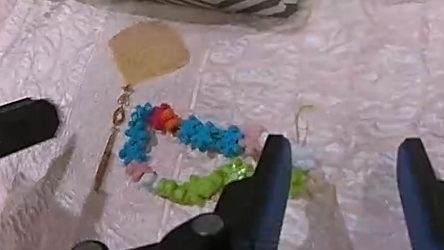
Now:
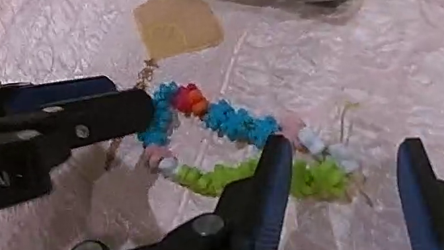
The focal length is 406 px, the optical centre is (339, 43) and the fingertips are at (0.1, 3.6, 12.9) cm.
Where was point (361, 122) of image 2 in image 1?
[316, 123]
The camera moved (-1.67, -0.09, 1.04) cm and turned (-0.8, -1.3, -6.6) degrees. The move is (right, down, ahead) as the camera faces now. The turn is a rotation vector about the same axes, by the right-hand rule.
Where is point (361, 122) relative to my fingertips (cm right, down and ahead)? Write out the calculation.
In image 1: (316, 123)
Lens distortion: small
With the camera's turn undone = (316, 123) rotated by (0.8, 1.3, 6.6) degrees = (317, 114)
Shift in x = 317 - 361 = -44 px
Pixels from centre = 317 - 339 = -22 px
Depth = (focal length · move right - pixels from centre · move ahead) / shift = (406 · (-1.67) - (-22) · 1.04) / (-44) = (-678.02 - (-22.88)) / (-44) = -655.14 / (-44) = 14.9 cm
Right of the camera = (x - centre x) · depth / focal length = (361 - 339) · 14.9 / 406 = 0.8 cm
Down from the camera = (y - centre y) · depth / focal length = (122 - 43) · 14.9 / 406 = 2.9 cm
Offset = (right, down, depth) - fingertips = (0.8, 2.9, 14.9) - (0.1, 3.6, 12.9) = (0.7, -0.7, 2.0) cm
If I closed now, would that point be between the fingertips? no
